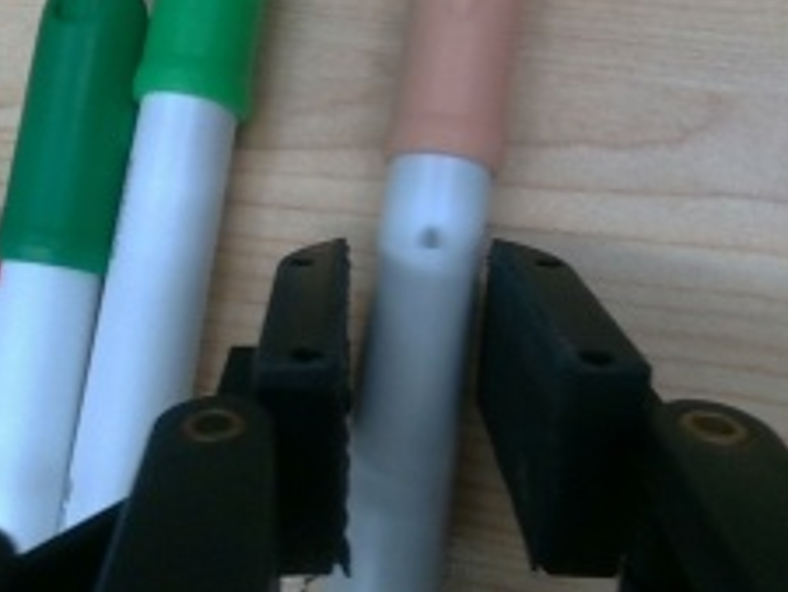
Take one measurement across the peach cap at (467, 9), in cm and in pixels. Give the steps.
True span: about 1.5 cm
Edges: (414, 2), (515, 16)
Span in pixels = sqrt((515 - 414)^2 + (16 - 2)^2) = 102 px
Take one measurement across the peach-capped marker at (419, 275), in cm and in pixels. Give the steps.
True span: about 1.1 cm
Edges: (380, 270), (473, 284)
Span in pixels = sqrt((473 - 380)^2 + (284 - 270)^2) = 94 px
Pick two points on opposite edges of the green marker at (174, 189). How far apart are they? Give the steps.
True span: about 1.4 cm
Edges: (126, 181), (223, 197)
Span in pixels = sqrt((223 - 126)^2 + (197 - 181)^2) = 98 px
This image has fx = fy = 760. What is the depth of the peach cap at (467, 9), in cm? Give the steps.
Depth = focal length * true span / span in pixels = 760 * 1.5 / 102 = 11.2 cm
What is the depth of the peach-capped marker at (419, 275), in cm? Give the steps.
Depth = focal length * true span / span in pixels = 760 * 1.1 / 94 = 8.9 cm
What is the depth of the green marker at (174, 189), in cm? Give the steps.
Depth = focal length * true span / span in pixels = 760 * 1.4 / 98 = 10.9 cm
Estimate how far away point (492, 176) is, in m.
0.111
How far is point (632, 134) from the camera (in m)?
0.115
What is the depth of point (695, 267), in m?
0.110
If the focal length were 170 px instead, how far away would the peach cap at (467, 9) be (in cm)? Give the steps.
Depth = focal length * true span / span in pixels = 170 * 1.5 / 102 = 2.5 cm
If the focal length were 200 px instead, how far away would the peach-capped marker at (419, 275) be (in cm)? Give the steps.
Depth = focal length * true span / span in pixels = 200 * 1.1 / 94 = 2.3 cm
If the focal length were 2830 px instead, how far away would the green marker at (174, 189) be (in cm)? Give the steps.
Depth = focal length * true span / span in pixels = 2830 * 1.4 / 98 = 40.4 cm
